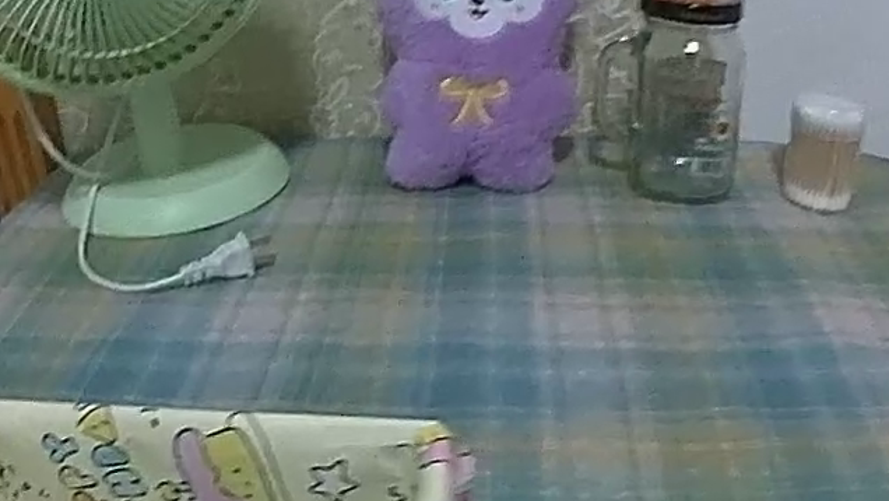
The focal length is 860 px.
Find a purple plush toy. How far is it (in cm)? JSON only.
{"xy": [475, 9], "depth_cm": 54.3}
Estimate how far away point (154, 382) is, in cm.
43.4
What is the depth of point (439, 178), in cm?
58.8
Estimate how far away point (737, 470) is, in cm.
33.5
